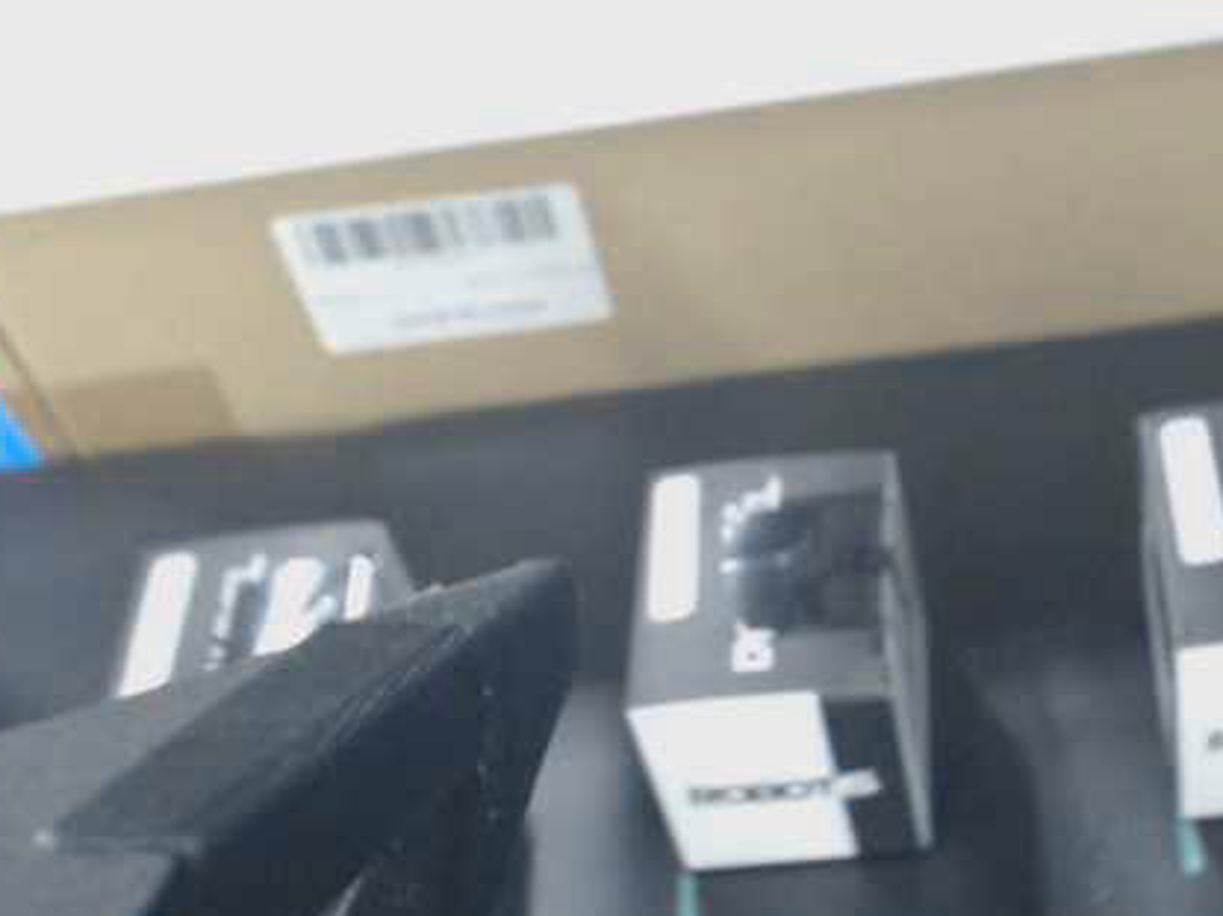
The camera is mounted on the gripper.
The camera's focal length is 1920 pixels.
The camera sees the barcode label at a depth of 440 millimetres.
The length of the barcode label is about 72 millimetres.
